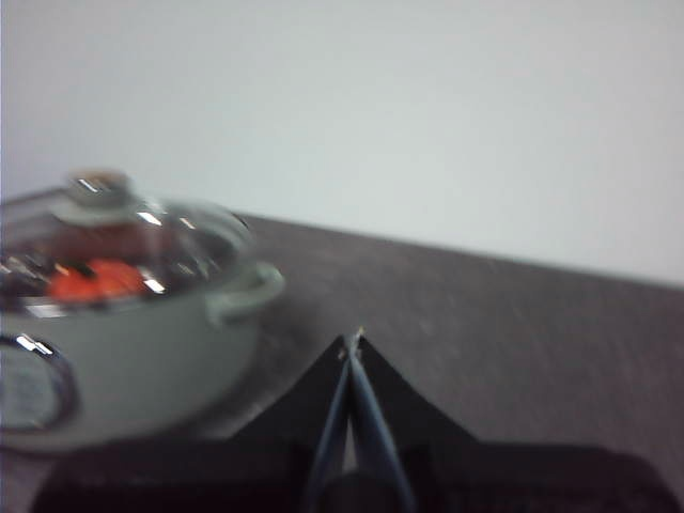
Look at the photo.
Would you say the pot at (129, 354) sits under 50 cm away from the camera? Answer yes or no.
yes
